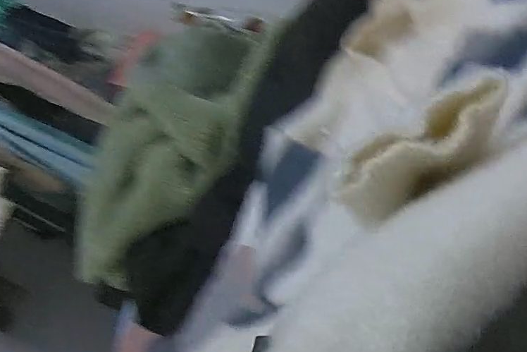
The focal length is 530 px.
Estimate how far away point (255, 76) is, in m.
0.846
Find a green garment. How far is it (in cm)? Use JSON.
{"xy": [169, 144], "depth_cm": 90.3}
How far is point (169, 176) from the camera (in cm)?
85.9
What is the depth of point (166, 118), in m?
0.904
